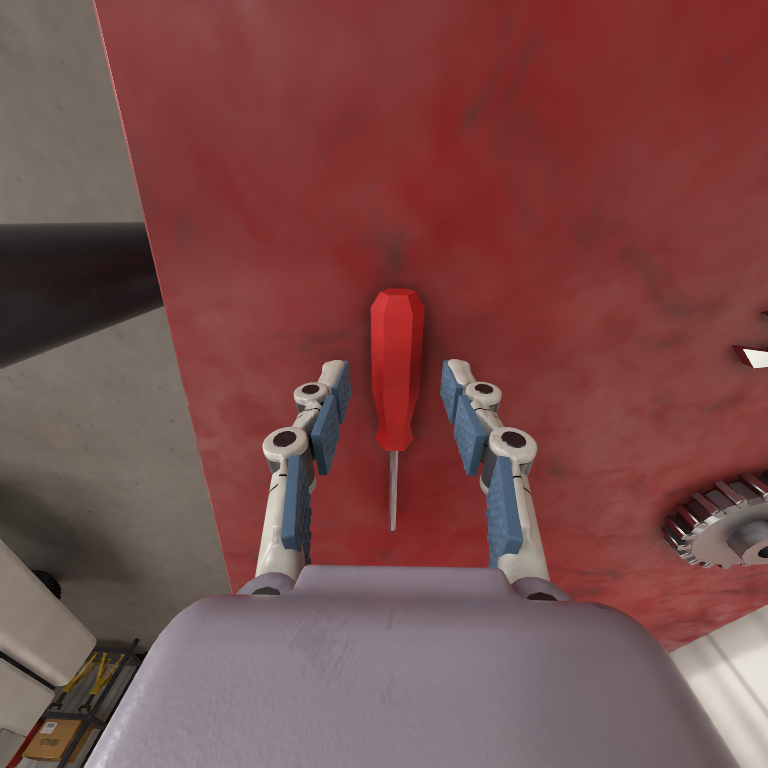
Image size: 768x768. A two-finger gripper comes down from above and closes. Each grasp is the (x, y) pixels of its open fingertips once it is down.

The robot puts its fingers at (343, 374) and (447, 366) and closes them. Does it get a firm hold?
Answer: Yes

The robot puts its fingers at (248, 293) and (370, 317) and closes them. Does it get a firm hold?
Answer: No

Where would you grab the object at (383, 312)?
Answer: [[354, 370], [436, 371]]

